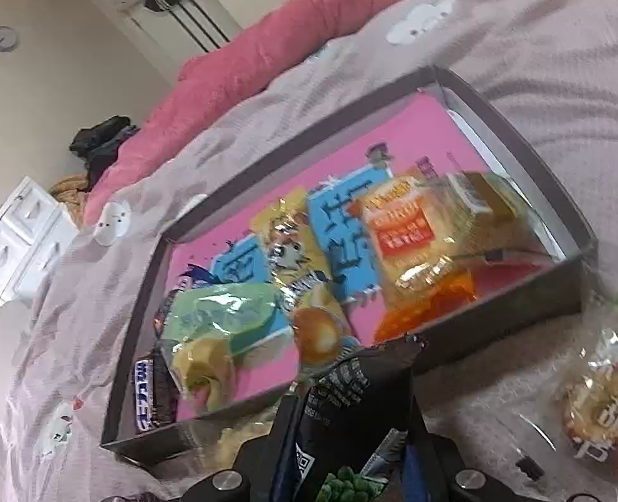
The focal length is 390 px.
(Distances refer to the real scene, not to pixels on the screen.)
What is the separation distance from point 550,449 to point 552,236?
91mm

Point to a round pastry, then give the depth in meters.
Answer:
(613, 402), 0.075 meters

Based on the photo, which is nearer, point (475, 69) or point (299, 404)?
point (299, 404)

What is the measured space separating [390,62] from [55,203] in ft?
5.54

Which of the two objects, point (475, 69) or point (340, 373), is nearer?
point (340, 373)

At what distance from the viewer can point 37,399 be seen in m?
0.41

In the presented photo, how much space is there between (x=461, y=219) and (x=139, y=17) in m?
3.65

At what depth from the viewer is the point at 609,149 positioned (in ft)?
0.51

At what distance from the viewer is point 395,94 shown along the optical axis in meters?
0.29

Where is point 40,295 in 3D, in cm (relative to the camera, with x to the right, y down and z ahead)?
(-48.3, 5.9, 57.0)

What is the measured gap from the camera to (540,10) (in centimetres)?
26.4

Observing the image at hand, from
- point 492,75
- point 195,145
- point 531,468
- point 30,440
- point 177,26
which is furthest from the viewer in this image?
point 177,26

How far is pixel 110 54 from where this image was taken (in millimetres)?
2564

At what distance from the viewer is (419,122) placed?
0.27 metres

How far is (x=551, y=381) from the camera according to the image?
11.2 cm

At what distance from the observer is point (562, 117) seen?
0.612 feet

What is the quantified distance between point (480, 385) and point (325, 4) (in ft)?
2.32

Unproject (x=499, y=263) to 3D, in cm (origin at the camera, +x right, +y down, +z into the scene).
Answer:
(7.5, 0.4, 14.0)
